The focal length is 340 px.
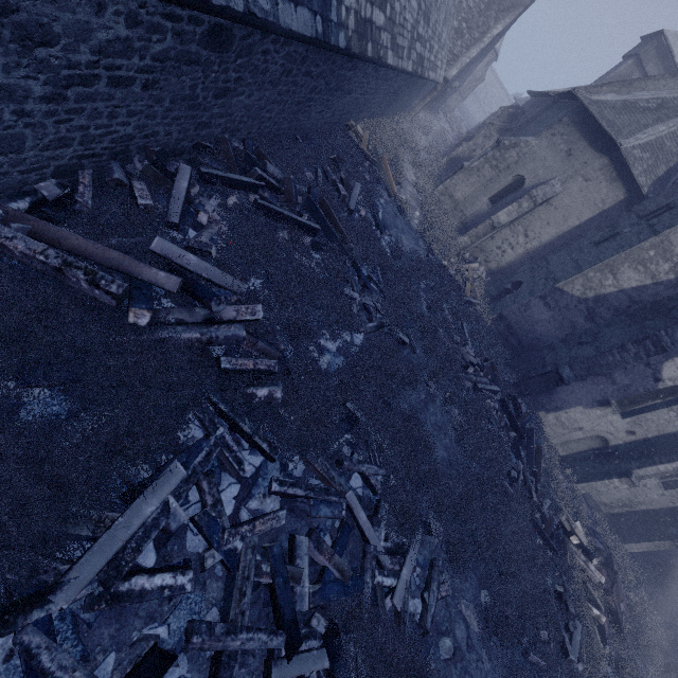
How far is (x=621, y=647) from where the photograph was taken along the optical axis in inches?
392

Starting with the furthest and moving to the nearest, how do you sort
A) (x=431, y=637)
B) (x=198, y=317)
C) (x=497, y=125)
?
1. (x=497, y=125)
2. (x=431, y=637)
3. (x=198, y=317)

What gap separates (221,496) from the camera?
4.20m

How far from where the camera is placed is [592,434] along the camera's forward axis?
14.1m

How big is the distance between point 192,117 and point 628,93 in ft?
62.1

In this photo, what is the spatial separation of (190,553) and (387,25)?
12367 mm

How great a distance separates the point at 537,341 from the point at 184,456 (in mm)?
15459

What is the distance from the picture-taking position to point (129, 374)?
3848 millimetres

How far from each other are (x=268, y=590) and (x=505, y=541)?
6.62 meters

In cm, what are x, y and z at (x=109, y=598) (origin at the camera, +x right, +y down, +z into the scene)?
(-206, 233, 305)

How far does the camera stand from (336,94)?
938 centimetres

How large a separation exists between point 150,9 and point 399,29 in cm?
1005

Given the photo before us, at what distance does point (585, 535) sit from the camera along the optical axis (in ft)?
38.5

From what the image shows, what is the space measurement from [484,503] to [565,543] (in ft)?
14.7

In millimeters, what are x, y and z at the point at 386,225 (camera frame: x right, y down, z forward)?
(1633, -3945, 11742)

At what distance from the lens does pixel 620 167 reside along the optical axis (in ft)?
46.6

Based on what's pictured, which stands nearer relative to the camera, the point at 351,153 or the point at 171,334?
the point at 171,334

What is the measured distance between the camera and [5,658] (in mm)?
2592

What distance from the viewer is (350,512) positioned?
546cm

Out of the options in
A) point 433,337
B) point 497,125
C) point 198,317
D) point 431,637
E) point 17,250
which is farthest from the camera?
point 497,125

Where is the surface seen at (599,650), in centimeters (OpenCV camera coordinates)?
(677, 812, 882)

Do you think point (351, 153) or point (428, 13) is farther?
point (428, 13)

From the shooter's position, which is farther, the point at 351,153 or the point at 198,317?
the point at 351,153
